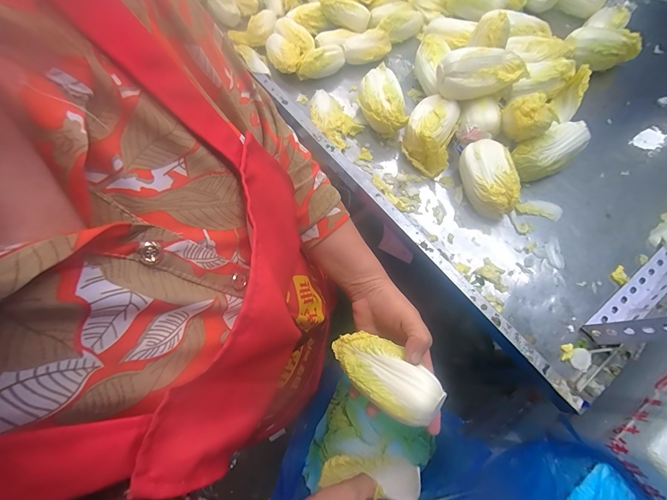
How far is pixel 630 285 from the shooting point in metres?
0.47

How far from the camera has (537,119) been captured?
0.48 m

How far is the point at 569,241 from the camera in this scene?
50.7 cm

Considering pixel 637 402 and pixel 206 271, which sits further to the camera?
pixel 637 402

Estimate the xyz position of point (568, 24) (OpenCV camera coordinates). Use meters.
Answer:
(0.557, -0.534, 0.721)

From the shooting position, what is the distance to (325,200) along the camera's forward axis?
34.6 cm

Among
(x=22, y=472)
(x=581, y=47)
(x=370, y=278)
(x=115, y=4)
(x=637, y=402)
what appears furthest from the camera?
(x=581, y=47)

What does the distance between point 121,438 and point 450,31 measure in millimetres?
819

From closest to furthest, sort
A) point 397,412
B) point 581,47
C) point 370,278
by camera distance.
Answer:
point 397,412 → point 370,278 → point 581,47

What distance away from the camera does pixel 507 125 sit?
20.86 inches

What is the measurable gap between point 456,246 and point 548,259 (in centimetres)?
14.7

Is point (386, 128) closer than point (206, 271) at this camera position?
No

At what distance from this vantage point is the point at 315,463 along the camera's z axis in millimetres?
659

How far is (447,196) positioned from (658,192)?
1.241ft

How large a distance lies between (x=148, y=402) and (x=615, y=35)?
93.9cm

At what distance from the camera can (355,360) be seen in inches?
11.98

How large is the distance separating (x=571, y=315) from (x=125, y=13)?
59.4 cm

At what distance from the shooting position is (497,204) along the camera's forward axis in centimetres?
48.4

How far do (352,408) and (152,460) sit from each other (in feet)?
2.14

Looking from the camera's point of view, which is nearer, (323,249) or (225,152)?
(225,152)

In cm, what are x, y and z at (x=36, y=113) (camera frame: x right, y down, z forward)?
(-12.0, -5.5, 12.3)

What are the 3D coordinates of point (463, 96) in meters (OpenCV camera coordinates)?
(0.230, -0.272, 0.537)

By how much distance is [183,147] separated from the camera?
0.588 ft
